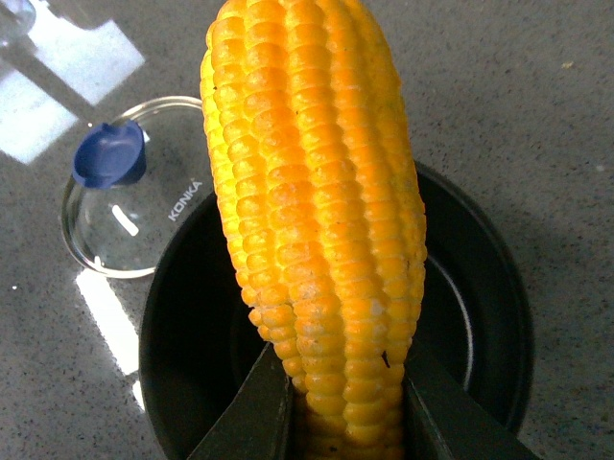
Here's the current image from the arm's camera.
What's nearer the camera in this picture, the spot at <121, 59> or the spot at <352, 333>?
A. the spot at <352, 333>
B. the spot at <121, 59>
A.

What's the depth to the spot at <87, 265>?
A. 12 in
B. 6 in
A.

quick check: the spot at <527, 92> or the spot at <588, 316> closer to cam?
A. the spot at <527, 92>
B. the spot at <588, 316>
B.

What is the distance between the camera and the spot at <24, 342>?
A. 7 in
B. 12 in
B.

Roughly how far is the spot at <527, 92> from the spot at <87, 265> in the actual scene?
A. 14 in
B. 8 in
A.

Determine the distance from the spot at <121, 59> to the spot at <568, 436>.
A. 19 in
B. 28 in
A.

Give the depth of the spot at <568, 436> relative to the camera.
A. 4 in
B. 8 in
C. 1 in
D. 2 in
B.

